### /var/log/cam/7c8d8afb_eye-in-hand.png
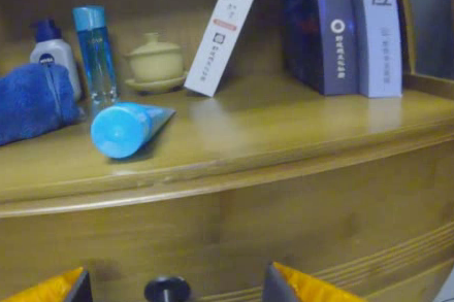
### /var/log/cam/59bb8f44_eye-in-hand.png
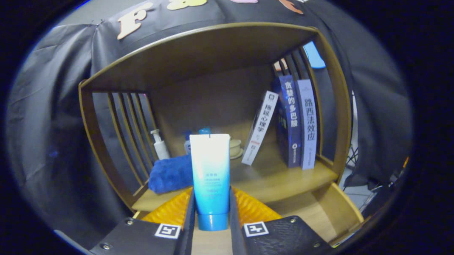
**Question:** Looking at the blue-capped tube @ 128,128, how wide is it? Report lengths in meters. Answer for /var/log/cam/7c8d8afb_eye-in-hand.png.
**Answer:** Best guess: 0.036 meters.

